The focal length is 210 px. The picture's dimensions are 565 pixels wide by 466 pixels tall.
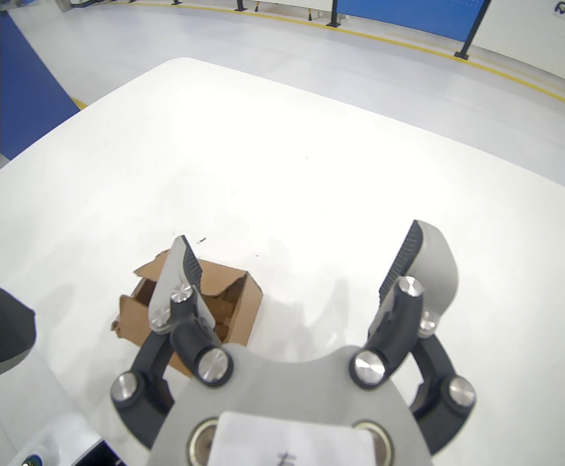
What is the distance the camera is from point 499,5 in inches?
62.58

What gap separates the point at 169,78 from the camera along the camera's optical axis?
0.51m

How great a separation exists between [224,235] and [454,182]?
354 millimetres

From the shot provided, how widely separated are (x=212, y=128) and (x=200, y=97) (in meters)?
0.12

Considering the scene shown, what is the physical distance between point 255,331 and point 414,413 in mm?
182

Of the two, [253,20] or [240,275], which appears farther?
[253,20]

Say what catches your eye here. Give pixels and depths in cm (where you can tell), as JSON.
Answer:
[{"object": "desk", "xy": [309, 155], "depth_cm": 36.0}, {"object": "carton", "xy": [240, 308]}]

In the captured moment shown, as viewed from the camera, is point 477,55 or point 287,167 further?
point 477,55

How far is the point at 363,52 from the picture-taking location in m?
2.12

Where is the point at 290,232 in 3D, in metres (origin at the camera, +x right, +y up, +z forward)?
(0.002, -0.013, 0.283)

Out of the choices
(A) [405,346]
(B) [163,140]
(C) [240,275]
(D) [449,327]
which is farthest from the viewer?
(B) [163,140]

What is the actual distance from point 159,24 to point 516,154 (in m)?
4.32

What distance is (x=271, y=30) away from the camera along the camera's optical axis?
2476mm

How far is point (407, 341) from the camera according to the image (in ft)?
0.22

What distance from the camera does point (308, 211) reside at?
0.985ft

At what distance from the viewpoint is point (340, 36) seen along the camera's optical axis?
7.709ft

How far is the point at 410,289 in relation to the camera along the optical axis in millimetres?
79

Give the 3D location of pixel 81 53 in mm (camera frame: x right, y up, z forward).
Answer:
(-2680, 2148, 2383)
